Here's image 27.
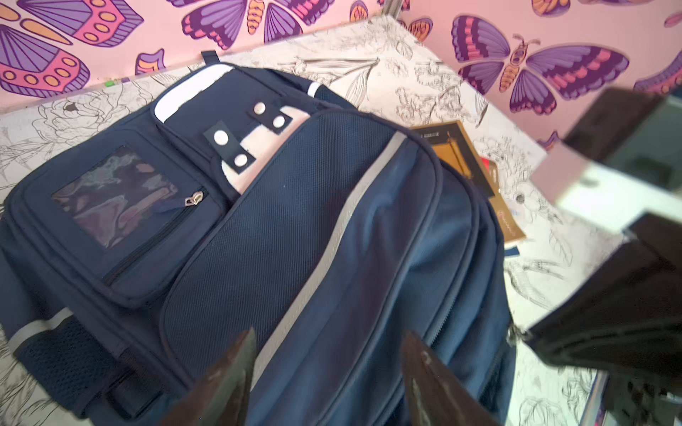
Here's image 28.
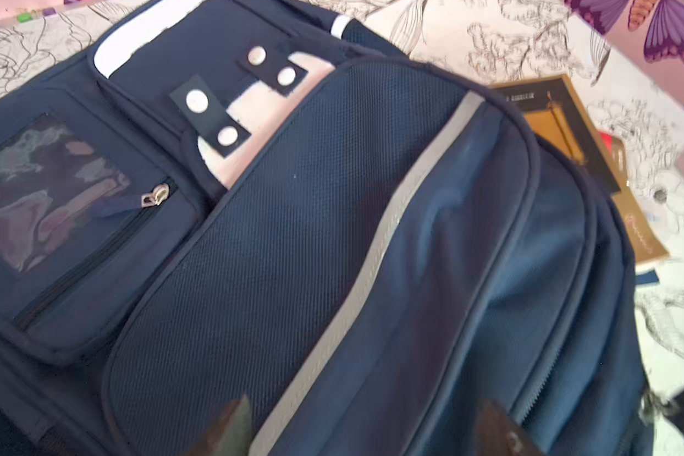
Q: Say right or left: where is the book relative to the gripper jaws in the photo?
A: right
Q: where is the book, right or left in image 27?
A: right
